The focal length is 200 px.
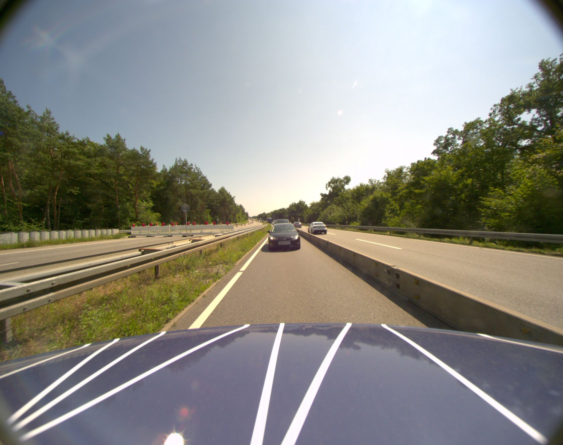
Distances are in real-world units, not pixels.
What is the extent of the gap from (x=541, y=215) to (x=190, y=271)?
16718 millimetres

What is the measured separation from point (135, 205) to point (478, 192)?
157 feet

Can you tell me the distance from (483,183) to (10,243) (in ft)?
120

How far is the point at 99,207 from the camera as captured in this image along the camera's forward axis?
93.5ft

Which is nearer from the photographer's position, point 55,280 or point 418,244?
point 55,280

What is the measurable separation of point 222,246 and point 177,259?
15.3ft

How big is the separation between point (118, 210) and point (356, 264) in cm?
3667

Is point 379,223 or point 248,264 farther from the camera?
point 379,223

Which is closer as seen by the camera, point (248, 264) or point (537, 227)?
point (248, 264)

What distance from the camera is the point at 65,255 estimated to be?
8.91m

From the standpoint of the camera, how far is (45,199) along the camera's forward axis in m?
28.4

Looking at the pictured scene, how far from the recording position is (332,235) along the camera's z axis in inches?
844

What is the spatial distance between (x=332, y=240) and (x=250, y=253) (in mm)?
8325

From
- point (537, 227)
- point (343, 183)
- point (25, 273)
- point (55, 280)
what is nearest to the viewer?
point (55, 280)

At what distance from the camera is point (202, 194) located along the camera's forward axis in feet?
173

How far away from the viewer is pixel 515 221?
38.4 ft

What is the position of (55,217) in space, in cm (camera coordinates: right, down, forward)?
(-2785, -92, 2430)

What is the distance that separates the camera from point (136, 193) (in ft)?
107

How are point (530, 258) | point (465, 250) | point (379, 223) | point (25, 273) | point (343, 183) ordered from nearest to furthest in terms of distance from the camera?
1. point (25, 273)
2. point (530, 258)
3. point (465, 250)
4. point (379, 223)
5. point (343, 183)

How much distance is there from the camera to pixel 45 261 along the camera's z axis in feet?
24.6

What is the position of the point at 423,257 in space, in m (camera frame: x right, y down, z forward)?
(5.79, 1.36, 8.15)

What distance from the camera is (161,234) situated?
19.0 metres

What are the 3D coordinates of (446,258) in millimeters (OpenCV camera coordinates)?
(6834, 1384, 8224)
